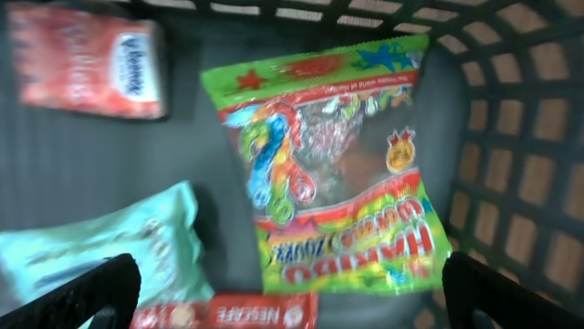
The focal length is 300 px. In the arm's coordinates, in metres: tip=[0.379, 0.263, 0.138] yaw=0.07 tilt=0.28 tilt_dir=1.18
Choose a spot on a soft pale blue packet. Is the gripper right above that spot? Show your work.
Soft pale blue packet: at (100, 247)
Going straight down, the gripper lands at: (272, 186)
Gap right in the picture ≈ -0.106 m
Gap up in the picture ≈ -0.036 m
Picture right, in the arm's axes = (cos(yaw), sin(yaw)) = (cos(0.07), sin(0.07)) = (0.998, 0.070)
Picture up, in the arm's axes = (-sin(yaw), cos(yaw)) = (-0.070, 0.998)
Move = gap right × picture right + gap up × picture up = -0.106 × (0.998, 0.070) + (-0.036) × (-0.070, 0.998) = (-0.103, -0.043) m
New position = tip + move = (0.379, 0.263) + (-0.103, -0.043) = (0.276, 0.220) m
Distance to move = √((-0.103)² + (-0.043)²) = 0.112 m
Lined up (within 0.02 m)? 0.112 ≥ 0.02, so no
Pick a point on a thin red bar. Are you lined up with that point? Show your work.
Thin red bar: at (246, 313)
Going straight down, the gripper lands at: (272, 186)
Gap right in the picture ≈ -0.018 m
Gap up in the picture ≈ -0.091 m
Picture right, in the arm's axes = (cos(yaw), sin(yaw)) = (cos(0.07), sin(0.07)) = (0.998, 0.070)
Picture up, in the arm's axes = (-sin(yaw), cos(yaw)) = (-0.070, 0.998)
Move = gap right × picture right + gap up × picture up = -0.018 × (0.998, 0.070) + (-0.091) × (-0.070, 0.998) = (-0.012, -0.092) m
New position = tip + move = (0.379, 0.263) + (-0.012, -0.092) = (0.367, 0.171) m
Distance to move = √((-0.012)² + (-0.092)²) = 0.093 m
Lined up (within 0.02 m)? 0.093 ≥ 0.02, so no
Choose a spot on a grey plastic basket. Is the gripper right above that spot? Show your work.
Grey plastic basket: at (511, 137)
Going straight down, the gripper lands at: (272, 186)
Gap right in the picture ≈ 0.136 m
Gap up in the picture ≈ 0.035 m
Picture right, in the arm's axes = (cos(yaw), sin(yaw)) = (cos(0.07), sin(0.07)) = (0.998, 0.070)
Picture up, in the arm's axes = (-sin(yaw), cos(yaw)) = (-0.070, 0.998)
Move = gap right × picture right + gap up × picture up = 0.136 × (0.998, 0.070) + 0.035 × (-0.070, 0.998) = (0.133, 0.044) m
New position = tip + move = (0.379, 0.263) + (0.133, 0.044) = (0.512, 0.307) m
Distance to move = √(0.133² + 0.044²) = 0.140 m
Lined up (within 0.02 m)? 0.140 ≥ 0.02, so no
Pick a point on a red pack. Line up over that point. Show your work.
Red pack: at (88, 59)
Going straight down, the gripper lands at: (272, 186)
Gap right in the picture ≈ -0.100 m
Gap up in the picture ≈ 0.074 m
Picture right, in the arm's axes = (cos(yaw), sin(yaw)) = (cos(0.07), sin(0.07)) = (0.998, 0.070)
Picture up, in the arm's axes = (-sin(yaw), cos(yaw)) = (-0.070, 0.998)
Move = gap right × picture right + gap up × picture up = -0.100 × (0.998, 0.070) + 0.074 × (-0.070, 0.998) = (-0.105, 0.067) m
New position = tip + move = (0.379, 0.263) + (-0.105, 0.067) = (0.274, 0.330) m
Distance to move = √((-0.105)² + 0.067²) = 0.125 m
Already lined up (within 0.02 m)? 0.125 ≥ 0.02, so no
